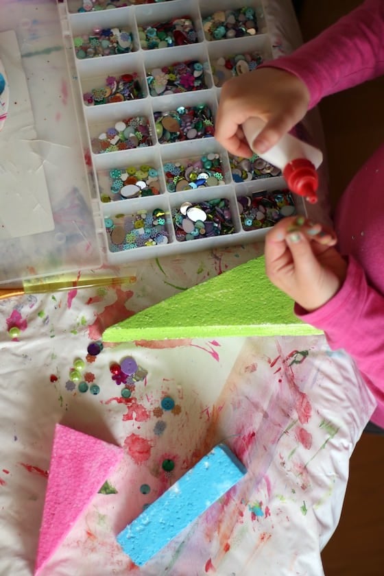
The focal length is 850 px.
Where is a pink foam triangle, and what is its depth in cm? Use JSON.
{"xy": [66, 480], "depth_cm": 60.2}
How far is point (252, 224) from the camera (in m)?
0.643
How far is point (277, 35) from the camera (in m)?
0.668
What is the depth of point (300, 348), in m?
0.633
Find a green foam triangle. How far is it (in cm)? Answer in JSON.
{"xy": [218, 310], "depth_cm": 62.2}
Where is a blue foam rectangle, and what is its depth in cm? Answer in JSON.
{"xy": [182, 505], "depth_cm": 59.8}
